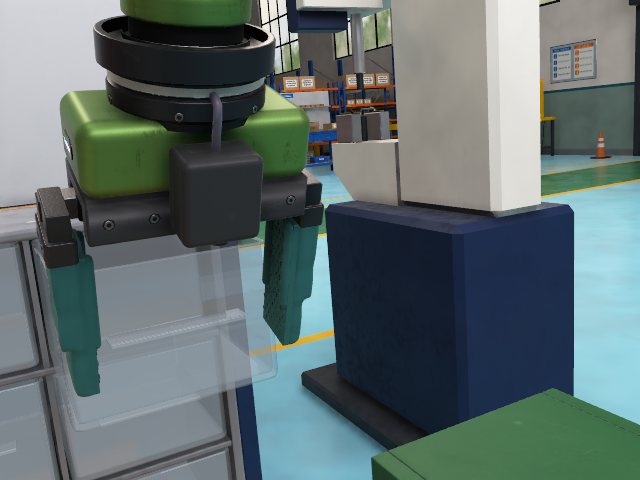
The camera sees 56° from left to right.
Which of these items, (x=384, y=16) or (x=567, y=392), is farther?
(x=384, y=16)

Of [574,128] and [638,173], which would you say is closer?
[638,173]

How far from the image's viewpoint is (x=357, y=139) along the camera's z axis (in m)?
2.12

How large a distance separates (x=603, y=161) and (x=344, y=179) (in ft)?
30.13

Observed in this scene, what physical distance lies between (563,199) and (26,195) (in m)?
6.04

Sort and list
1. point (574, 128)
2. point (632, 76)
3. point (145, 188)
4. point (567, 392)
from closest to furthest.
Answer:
point (145, 188)
point (567, 392)
point (632, 76)
point (574, 128)

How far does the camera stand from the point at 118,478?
46.1 cm

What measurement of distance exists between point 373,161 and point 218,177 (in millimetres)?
1810

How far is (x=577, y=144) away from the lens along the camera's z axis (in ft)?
38.30

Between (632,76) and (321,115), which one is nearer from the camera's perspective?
(632,76)

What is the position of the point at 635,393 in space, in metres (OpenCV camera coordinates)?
(1.067, 0.519, 2.045)

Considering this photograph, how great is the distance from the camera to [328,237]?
6.860 feet

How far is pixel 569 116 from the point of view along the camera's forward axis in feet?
38.50

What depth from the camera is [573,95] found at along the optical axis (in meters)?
11.58

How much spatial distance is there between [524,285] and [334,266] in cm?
67.9

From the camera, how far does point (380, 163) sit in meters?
1.97

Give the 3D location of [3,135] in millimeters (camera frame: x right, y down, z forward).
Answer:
(-610, -201, 1166)

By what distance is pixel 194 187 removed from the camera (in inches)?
8.69

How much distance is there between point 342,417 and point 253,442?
0.58 m

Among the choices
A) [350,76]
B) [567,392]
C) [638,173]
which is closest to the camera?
[567,392]

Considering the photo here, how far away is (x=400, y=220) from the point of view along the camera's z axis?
1712mm

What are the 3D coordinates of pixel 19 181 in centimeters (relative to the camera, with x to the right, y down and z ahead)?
(-59.1, -11.5, 118.9)

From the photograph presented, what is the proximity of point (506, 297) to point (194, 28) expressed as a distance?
1.50 meters
